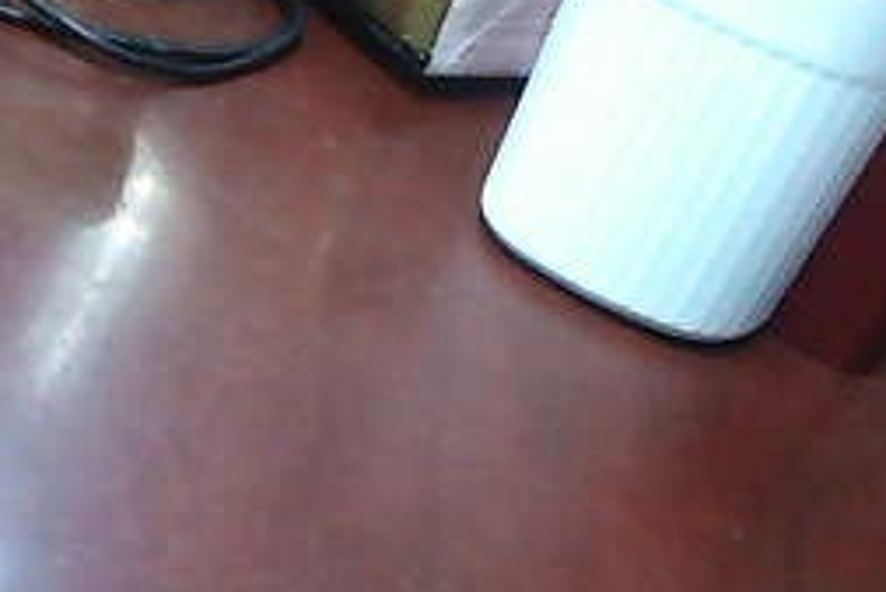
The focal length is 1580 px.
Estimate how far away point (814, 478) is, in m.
0.39
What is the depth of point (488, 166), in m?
0.47
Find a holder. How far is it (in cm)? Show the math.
Location: (712, 99)
Opposite edges: (547, 31), (858, 177)
Apparent span = sqrt((858 - 547)^2 + (177 - 31)^2) = 344 px
Physical span ≈ 8.5 cm
Depth = focal length * physical span / apparent span = 1580 * 8.5 / 344 = 39.0 cm
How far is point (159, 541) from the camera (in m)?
0.29
